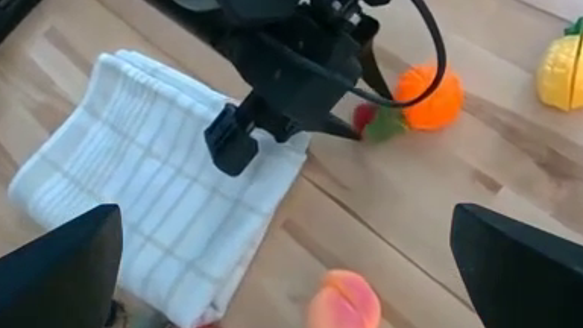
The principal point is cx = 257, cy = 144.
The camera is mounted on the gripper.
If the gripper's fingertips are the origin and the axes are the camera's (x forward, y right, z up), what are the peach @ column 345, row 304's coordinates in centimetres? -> (22.3, 5.1, -9.2)
